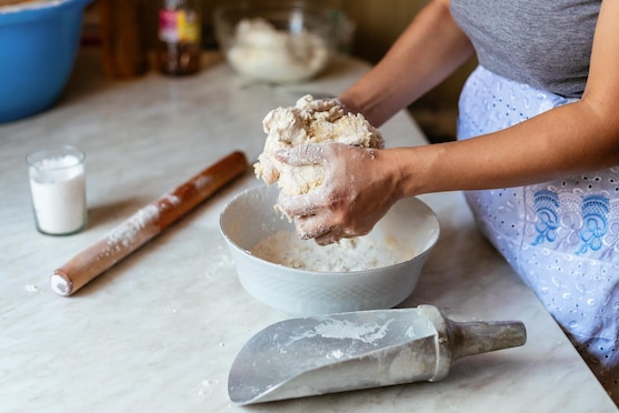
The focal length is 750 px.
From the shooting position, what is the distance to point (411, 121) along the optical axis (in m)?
1.82

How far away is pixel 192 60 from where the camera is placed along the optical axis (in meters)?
2.02

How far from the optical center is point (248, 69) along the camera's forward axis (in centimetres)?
198

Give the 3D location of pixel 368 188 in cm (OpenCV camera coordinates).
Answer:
(8, -2, 96)

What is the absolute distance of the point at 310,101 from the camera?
112 cm

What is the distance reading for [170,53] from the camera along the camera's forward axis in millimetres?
1990

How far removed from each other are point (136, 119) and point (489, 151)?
1.05 m

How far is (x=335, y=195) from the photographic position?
955 millimetres

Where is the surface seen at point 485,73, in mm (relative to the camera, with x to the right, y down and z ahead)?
(293, -222, 1253)

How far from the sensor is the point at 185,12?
1.90 m

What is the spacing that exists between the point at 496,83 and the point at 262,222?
446 millimetres

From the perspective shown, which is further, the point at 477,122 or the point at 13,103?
the point at 13,103

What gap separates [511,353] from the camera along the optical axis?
3.43 feet

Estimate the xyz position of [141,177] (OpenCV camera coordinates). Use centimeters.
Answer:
(-34, -6, 151)

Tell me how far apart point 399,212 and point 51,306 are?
1.87ft

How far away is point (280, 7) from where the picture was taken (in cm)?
224

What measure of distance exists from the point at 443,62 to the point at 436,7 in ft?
0.32

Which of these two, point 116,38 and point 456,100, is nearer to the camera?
point 116,38

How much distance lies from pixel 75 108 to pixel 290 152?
0.99 m

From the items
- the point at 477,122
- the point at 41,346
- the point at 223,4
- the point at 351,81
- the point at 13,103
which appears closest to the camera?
the point at 41,346

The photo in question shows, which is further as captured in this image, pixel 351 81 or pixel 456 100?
pixel 456 100

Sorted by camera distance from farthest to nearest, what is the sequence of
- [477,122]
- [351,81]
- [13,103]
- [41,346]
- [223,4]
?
1. [223,4]
2. [351,81]
3. [13,103]
4. [477,122]
5. [41,346]

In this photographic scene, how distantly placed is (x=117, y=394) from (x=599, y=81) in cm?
70
